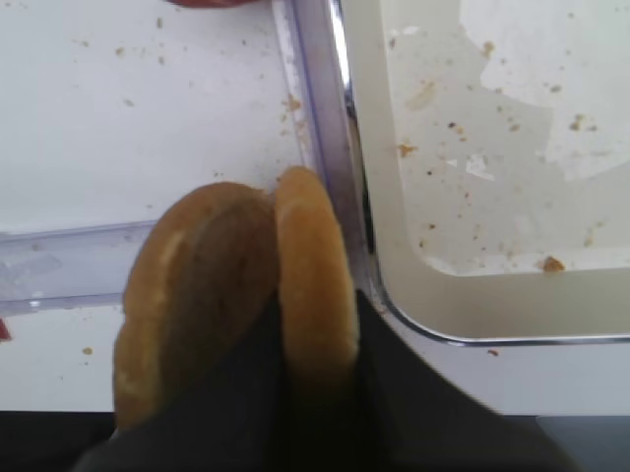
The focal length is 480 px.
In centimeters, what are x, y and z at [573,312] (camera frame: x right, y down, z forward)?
(8.0, 3.1, 15.1)

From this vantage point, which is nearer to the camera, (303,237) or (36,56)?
(303,237)

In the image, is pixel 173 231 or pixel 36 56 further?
pixel 36 56

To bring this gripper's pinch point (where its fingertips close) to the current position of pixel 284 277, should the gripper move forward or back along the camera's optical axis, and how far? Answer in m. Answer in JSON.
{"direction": "back", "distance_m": 0.030}

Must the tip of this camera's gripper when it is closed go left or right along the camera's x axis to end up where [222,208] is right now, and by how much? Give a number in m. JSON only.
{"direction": "left", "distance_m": 0.025}

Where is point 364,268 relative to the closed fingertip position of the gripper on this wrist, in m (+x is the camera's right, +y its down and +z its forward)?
(0.017, -0.007, 0.057)

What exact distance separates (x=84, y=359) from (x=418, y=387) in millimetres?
200

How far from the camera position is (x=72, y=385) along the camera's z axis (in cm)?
23.6

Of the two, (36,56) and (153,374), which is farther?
(36,56)

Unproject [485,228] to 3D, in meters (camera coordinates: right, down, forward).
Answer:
(0.057, 0.005, 0.161)

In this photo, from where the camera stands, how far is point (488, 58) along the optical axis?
0.139 meters

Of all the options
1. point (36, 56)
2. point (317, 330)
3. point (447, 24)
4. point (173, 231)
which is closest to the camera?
point (317, 330)

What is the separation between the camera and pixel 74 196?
7.33 inches

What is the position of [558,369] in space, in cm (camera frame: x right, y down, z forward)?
(9.2, 5.9, 18.4)

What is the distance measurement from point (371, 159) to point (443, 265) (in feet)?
0.156

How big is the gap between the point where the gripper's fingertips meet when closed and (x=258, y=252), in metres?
0.032

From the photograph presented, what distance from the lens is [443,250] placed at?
0.550ft

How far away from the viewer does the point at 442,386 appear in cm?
7.4

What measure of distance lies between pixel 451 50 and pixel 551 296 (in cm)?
8.4

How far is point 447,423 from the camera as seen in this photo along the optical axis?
0.063 metres

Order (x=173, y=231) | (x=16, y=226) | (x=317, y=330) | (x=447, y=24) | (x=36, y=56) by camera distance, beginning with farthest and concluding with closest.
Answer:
(x=16, y=226)
(x=36, y=56)
(x=447, y=24)
(x=173, y=231)
(x=317, y=330)

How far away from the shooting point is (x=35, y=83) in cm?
16.9

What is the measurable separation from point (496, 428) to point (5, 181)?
196 millimetres

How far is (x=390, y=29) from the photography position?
140 mm

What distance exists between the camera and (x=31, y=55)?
165mm

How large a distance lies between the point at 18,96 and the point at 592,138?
7.48 inches

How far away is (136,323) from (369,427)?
0.172 feet
